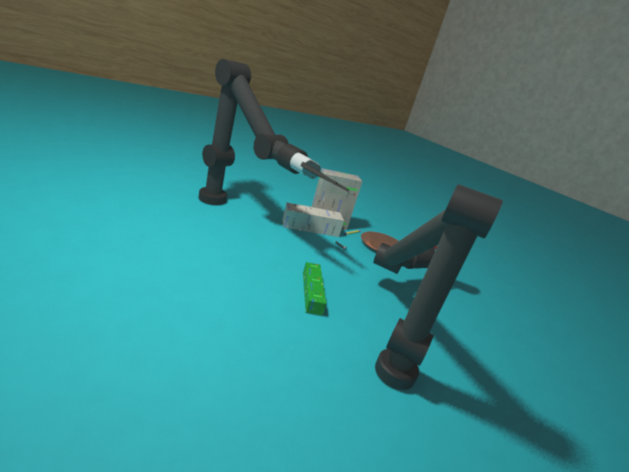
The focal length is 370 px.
The straight-line distance between the spot at pixel (248, 71) and the box @ (314, 289) is 28.9 inches.
The straight-line distance between the spot at pixel (106, 209) and the spot at pixel (550, 342) is 54.4 inches.
The straight-line distance between the spot at pixel (222, 326) and the spot at pixel (348, 197) is 29.7 inches.
